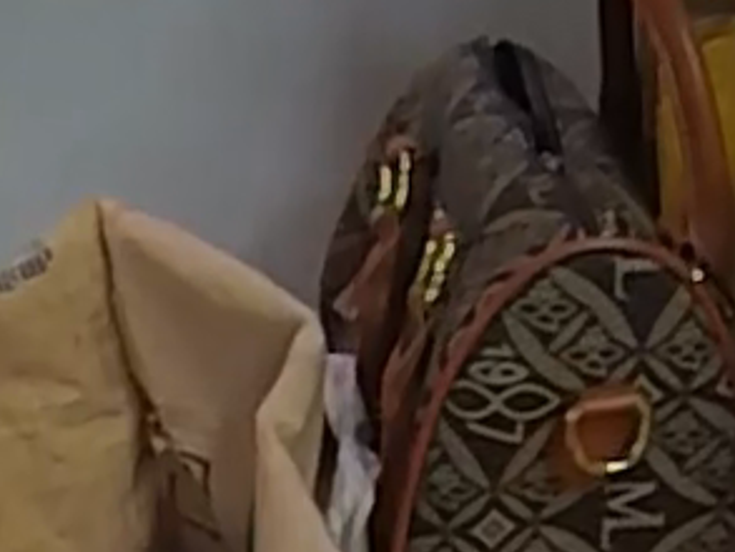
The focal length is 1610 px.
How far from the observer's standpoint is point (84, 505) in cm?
73.7

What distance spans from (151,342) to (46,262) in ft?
0.180

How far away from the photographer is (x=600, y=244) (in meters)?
0.497

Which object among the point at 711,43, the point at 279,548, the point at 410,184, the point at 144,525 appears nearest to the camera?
the point at 279,548

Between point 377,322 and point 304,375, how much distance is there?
0.120 meters

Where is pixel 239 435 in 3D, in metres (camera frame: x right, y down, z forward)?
(-0.052, 0.065, 0.669)

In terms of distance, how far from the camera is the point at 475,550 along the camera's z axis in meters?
0.525

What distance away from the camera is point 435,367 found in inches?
20.28

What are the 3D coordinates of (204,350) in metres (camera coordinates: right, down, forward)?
(-0.066, 0.030, 0.664)

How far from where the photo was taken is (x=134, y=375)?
0.712m

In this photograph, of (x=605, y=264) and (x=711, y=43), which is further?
(x=711, y=43)

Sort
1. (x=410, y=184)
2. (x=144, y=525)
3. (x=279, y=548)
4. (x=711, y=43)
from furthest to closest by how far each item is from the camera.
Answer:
(x=144, y=525) → (x=410, y=184) → (x=711, y=43) → (x=279, y=548)

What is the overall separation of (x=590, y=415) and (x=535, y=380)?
0.021 m

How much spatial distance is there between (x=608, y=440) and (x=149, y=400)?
26.6cm

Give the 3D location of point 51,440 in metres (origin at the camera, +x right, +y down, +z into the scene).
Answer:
(-0.138, 0.072, 0.724)

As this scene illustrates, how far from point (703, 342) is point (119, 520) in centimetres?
33.3

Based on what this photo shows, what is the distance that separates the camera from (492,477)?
51.6cm

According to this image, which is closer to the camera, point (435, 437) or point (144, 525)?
point (435, 437)

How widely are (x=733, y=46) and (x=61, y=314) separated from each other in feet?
1.006

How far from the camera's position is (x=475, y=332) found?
0.503m

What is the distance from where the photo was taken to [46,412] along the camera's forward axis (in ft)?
2.355

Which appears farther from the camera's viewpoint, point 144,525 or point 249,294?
point 144,525

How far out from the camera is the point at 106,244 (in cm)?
68.6
